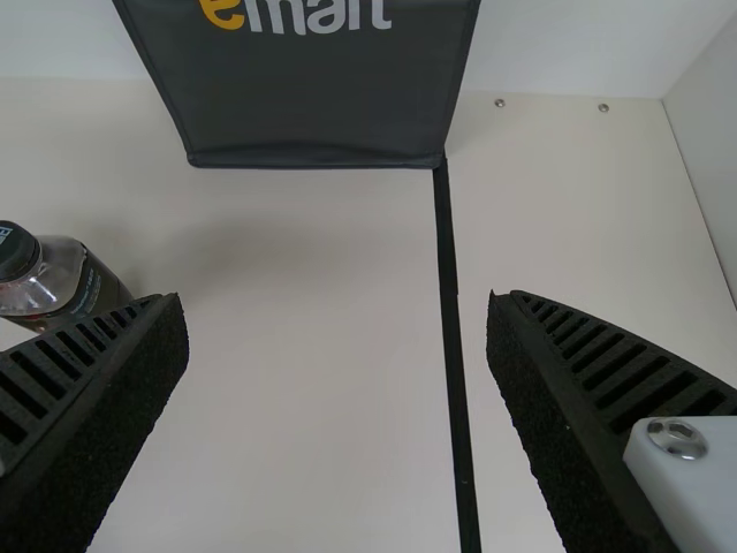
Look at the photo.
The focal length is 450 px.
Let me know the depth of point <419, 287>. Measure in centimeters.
47.2 cm
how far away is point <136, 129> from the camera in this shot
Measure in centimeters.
54.6 cm
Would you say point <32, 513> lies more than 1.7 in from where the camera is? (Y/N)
Y
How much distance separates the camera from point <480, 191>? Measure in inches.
20.8 in
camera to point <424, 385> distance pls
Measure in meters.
0.429 m
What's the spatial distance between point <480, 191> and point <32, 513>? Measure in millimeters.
516 mm
